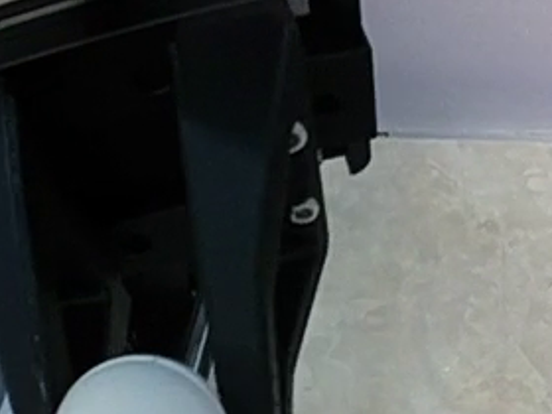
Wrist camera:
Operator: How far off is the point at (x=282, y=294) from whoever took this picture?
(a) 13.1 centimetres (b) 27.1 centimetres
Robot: a
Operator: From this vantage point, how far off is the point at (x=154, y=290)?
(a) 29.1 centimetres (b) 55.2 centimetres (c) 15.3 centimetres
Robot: c
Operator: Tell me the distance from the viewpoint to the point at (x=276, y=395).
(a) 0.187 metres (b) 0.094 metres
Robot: b
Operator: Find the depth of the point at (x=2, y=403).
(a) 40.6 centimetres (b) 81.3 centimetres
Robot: a
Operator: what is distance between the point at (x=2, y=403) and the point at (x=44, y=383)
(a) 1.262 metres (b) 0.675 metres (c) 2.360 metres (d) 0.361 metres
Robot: d
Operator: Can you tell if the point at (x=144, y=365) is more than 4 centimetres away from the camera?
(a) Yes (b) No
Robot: a
